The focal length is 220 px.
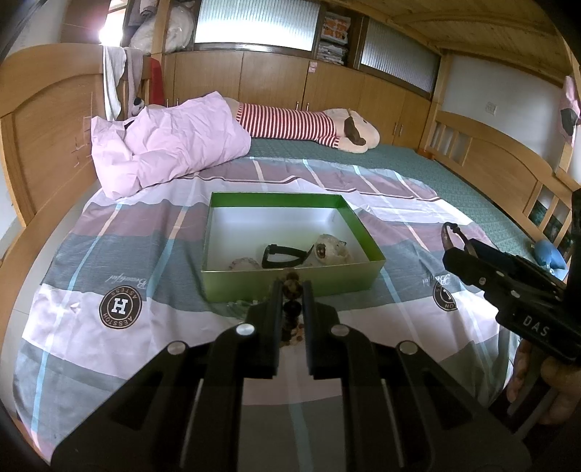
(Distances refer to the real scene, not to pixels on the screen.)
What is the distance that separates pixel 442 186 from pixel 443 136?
71.3cm

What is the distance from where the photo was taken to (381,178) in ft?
2.62

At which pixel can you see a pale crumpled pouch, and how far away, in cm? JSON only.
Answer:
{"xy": [332, 251], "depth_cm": 38.4}

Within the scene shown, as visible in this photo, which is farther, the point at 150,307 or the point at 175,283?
the point at 175,283

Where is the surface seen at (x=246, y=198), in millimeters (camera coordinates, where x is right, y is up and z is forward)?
(-88, 63, 432)

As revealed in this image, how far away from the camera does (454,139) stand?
1193mm

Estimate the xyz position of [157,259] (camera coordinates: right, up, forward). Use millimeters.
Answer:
(-225, -49, 328)

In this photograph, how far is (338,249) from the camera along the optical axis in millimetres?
398

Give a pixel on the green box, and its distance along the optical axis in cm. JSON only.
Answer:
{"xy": [248, 284], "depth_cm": 28.8}

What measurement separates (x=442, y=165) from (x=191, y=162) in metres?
1.66

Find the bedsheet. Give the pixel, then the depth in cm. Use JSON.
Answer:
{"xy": [109, 254], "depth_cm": 32.1}

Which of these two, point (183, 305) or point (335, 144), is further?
point (335, 144)

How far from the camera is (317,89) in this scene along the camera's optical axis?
1135mm

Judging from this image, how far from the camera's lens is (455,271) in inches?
5.30

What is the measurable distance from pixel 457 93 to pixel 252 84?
1.46m

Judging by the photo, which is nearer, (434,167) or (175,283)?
(175,283)

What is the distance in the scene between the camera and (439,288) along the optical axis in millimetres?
374

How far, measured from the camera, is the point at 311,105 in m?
1.19

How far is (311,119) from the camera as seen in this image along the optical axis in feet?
3.43

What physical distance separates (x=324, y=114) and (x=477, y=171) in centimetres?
107.0

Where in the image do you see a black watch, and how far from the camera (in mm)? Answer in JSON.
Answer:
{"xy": [281, 255], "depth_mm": 396}
